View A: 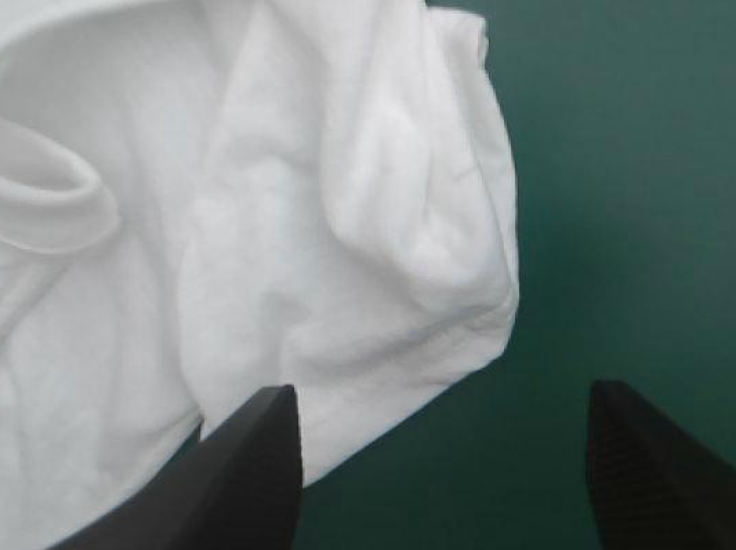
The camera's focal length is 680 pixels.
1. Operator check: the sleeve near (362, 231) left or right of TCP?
left
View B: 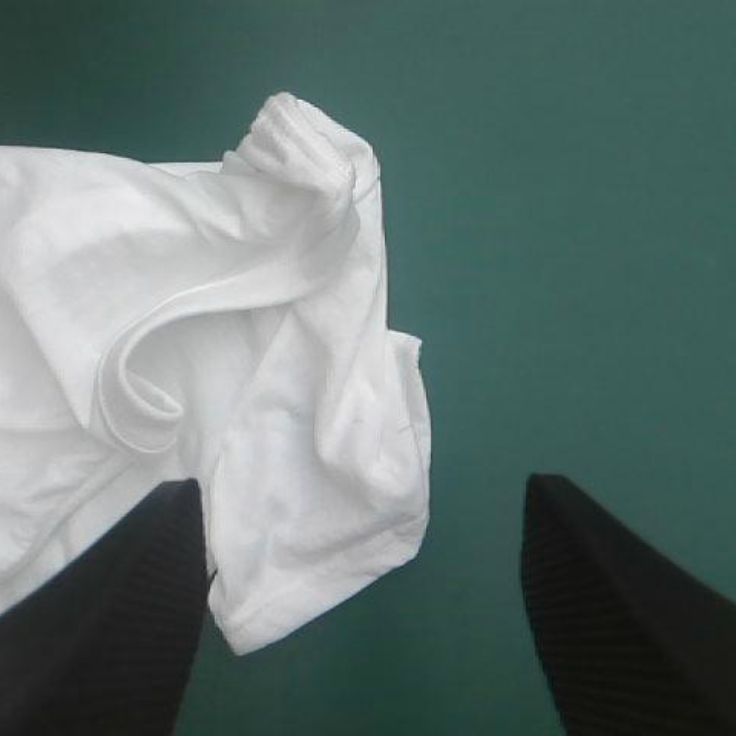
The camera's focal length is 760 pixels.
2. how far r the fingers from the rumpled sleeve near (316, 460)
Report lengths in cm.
20.4
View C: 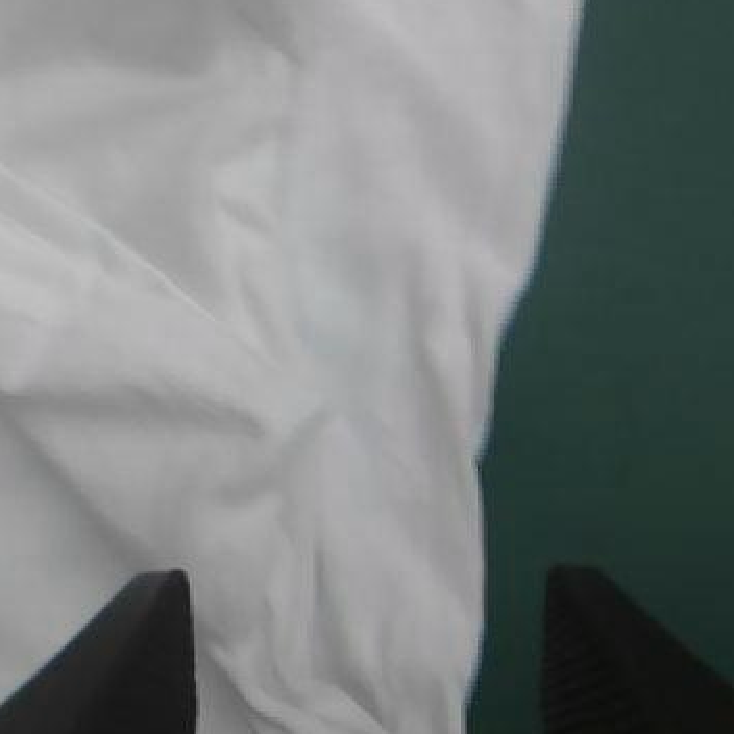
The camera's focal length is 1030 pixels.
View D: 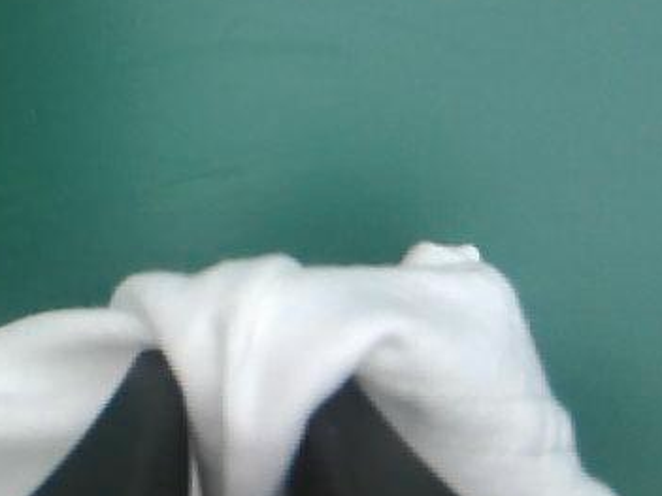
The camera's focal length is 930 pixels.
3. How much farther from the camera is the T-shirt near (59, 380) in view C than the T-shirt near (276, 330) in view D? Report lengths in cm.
15.4
